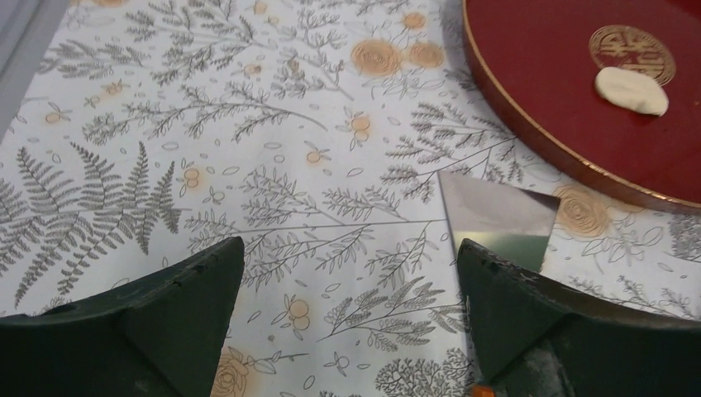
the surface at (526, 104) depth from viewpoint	0.264 m
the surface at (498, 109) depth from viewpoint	0.253 m
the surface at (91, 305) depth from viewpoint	0.076 m
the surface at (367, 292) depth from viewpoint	0.203 m
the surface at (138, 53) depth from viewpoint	0.264 m
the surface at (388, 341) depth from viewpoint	0.193 m
